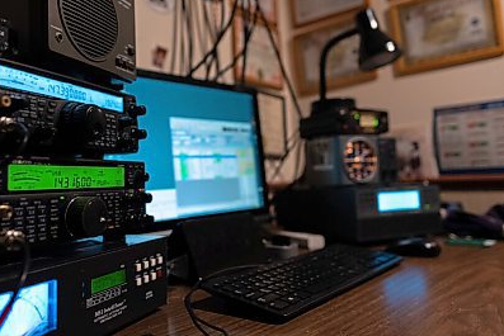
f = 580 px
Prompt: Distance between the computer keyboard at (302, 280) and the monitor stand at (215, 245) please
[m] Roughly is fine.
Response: Approximately 0.2 m.

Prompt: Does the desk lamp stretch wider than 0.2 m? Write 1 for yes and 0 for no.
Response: 0

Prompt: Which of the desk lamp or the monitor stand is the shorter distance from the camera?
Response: It's the monitor stand.

